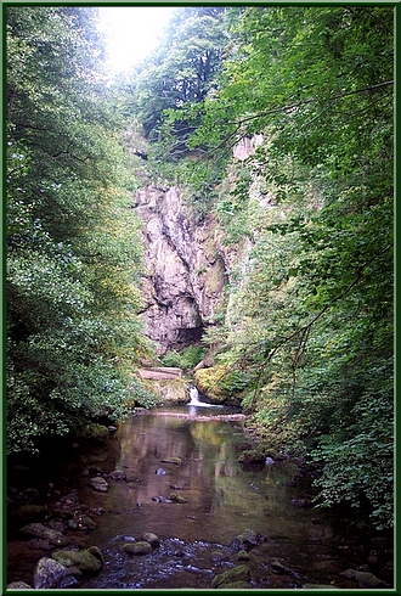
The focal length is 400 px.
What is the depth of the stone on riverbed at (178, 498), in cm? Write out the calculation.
Edge pixels: (169, 498), (186, 501)
Real size ≈ 31.4 cm
Apparent size = √((186 - 169)² + (501 - 498)²) = 17 px
Depth = focal length · real size / apparent size = 400 · 31.4 / 17 = 738.8 cm
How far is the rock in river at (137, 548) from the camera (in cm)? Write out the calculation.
Edge pixels: (123, 550), (152, 547)
Real size ≈ 36.0 cm
Apparent size = √((152 - 123)² + (550 - 547)²) = 29 px
Depth = focal length · real size / apparent size = 400 · 36.0 / 29 = 496.6 cm
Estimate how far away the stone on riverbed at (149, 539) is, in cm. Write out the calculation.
Edge pixels: (143, 534), (159, 546)
Real size ≈ 26.9 cm
Apparent size = √((159 - 143)² + (546 - 534)²) = 20 px
Depth = focal length · real size / apparent size = 400 · 26.9 / 20 = 538.0 cm
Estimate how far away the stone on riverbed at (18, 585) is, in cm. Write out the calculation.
Edge pixels: (6, 588), (32, 587)
Real size ≈ 24.2 cm
Apparent size = √((32 - 6)² + (588 - 587)²) = 26 px
Depth = focal length · real size / apparent size = 400 · 24.2 / 26 = 372.3 cm
